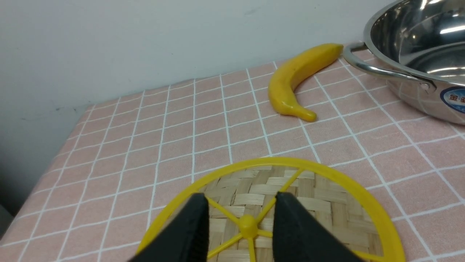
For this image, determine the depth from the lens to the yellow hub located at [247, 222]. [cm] I'd estimate 25.7 cm.
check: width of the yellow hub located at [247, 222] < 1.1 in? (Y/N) Y
